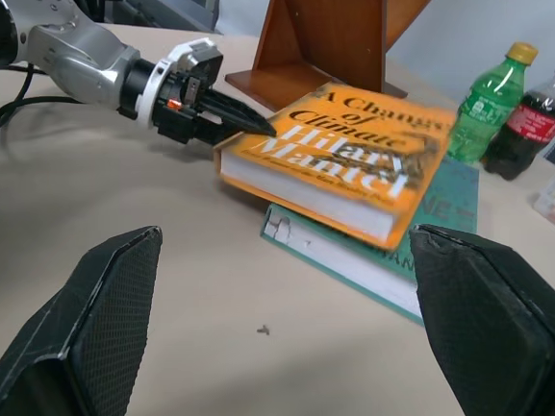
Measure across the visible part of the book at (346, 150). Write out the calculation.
Physical span ≈ 15.6 cm
Edges: (271, 119), (427, 185)
Apparent span = √((427 − 271)² + (185 − 119)²) = 169 px
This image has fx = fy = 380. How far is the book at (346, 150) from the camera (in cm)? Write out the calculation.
Depth = focal length × physical span ÷ apparent span = 380 × 15.6 ÷ 169 = 35.1 cm
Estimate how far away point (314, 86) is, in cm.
59.3
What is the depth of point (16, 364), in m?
0.057
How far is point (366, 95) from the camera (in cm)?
43.6
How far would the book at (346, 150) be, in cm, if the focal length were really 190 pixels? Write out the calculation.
Depth = focal length × physical span ÷ apparent span = 190 × 15.6 ÷ 169 = 17.5 cm
